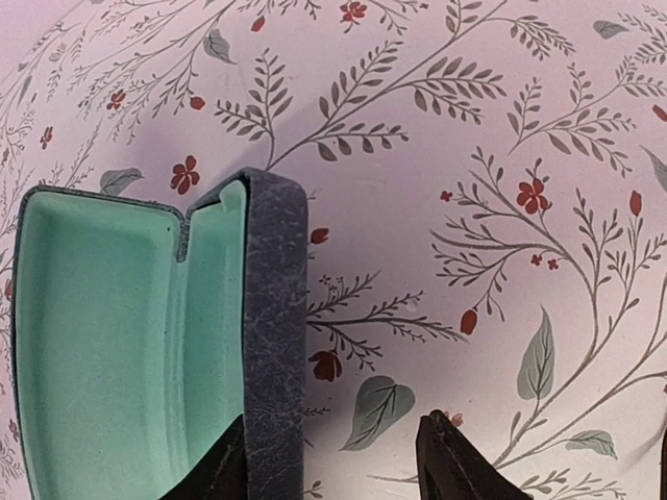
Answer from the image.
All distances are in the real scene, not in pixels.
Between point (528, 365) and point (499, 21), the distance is 14.3 cm.
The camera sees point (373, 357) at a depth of 11.9 cm.
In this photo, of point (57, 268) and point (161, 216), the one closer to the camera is point (57, 268).
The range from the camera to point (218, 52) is 15.2 cm.
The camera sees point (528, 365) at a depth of 10.7 cm.
